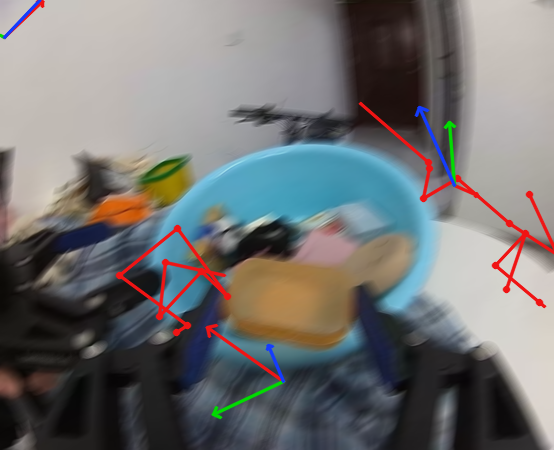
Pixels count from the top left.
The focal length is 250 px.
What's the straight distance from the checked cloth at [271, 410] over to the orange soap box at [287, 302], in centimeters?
17.2 centimetres

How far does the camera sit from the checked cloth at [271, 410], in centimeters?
19.7 centimetres

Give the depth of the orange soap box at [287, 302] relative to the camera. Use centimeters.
10.9 centimetres

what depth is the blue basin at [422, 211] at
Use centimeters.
20.8 centimetres

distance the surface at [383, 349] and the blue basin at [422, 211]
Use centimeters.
18.0 centimetres

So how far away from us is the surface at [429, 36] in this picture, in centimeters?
202.6 centimetres

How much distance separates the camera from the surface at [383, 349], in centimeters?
7.1 centimetres

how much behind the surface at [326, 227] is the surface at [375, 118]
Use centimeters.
327.7 centimetres

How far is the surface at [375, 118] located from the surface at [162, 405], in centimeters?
428.8 centimetres

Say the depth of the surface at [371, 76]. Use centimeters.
321.2 centimetres

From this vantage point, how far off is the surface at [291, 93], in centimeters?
179.0 centimetres

